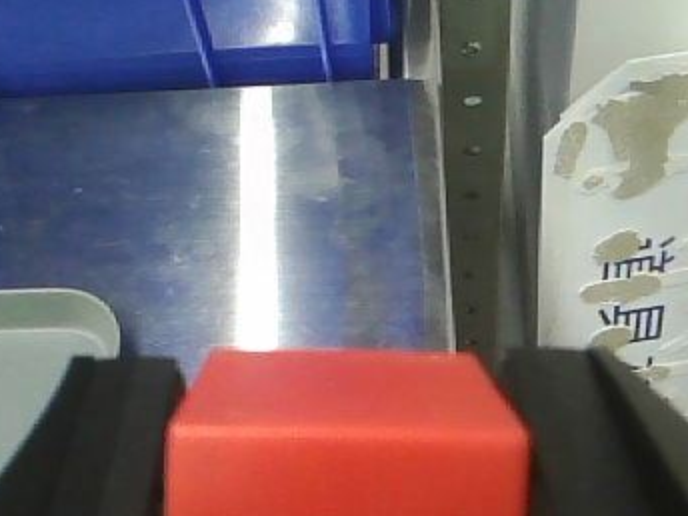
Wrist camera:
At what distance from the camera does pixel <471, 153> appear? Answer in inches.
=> 30.2 in from the camera.
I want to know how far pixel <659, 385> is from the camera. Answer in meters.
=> Pixel <659, 385> sits about 1.072 m away.
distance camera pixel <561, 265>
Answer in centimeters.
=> Around 91.3 cm.
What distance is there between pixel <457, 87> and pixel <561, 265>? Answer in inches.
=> They're about 10.5 in apart.
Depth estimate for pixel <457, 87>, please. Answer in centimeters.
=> Its depth is about 71.2 cm.
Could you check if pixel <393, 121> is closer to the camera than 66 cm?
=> Yes.
